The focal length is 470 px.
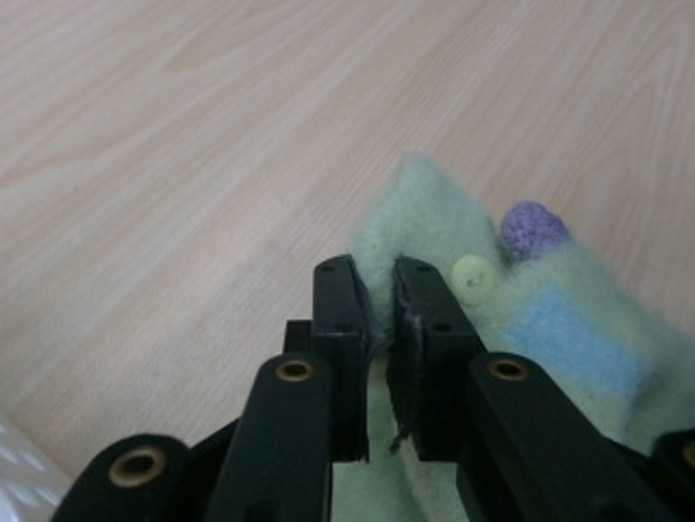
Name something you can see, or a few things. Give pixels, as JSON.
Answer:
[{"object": "pale button", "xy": [472, 279]}]

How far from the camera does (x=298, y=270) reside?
173 millimetres

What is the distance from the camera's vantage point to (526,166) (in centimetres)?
21.2

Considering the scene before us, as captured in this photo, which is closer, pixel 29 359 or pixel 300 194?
pixel 29 359

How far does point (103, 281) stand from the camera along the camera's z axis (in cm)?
16.0

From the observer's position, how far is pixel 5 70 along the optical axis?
0.643ft

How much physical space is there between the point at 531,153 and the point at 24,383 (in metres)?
0.216

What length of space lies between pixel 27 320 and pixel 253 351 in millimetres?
74

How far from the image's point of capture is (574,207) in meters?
0.205

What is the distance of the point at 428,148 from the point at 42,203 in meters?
0.156

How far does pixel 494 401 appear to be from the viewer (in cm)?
6.3

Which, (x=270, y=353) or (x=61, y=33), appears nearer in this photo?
(x=270, y=353)

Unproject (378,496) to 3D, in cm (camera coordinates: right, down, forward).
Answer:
(0.8, 6.3, 12.7)

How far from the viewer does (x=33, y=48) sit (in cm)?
20.4

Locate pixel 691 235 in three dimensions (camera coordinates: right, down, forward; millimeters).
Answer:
(150, -11, 208)

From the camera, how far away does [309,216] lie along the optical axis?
0.185 metres

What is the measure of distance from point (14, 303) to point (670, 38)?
0.348 metres

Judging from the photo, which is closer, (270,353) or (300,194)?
(270,353)
